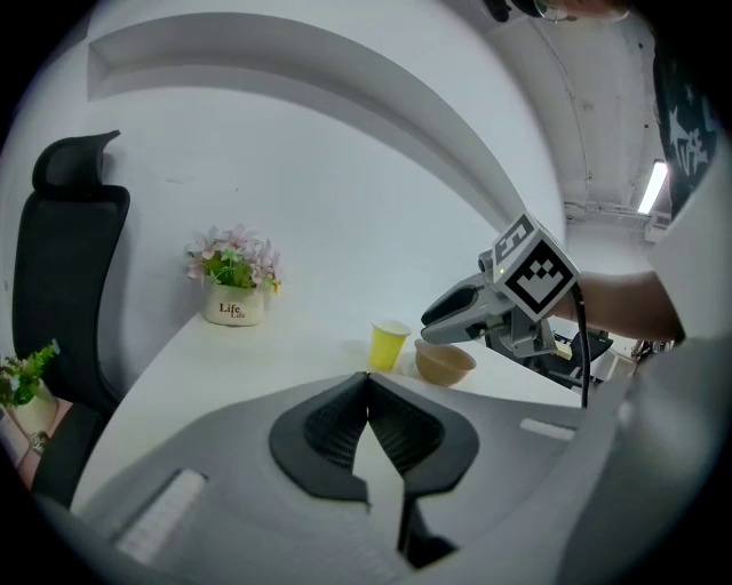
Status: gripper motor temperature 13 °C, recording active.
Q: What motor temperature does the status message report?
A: The status message reports a gripper motor temperature of 13 °C.
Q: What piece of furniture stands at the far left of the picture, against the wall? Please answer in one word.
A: Chair
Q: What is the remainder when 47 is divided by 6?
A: The remainder is 5.
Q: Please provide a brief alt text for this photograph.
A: A wide-angle view from a gripper shows a white table with tableware and flowers, beside a second gripper bearing square markers.
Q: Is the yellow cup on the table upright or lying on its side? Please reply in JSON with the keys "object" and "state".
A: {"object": "yellow cup", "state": "upright"}
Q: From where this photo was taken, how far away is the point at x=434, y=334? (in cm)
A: ~22.5 centimeters.
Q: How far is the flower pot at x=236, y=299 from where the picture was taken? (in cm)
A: ~28.6 centimeters.
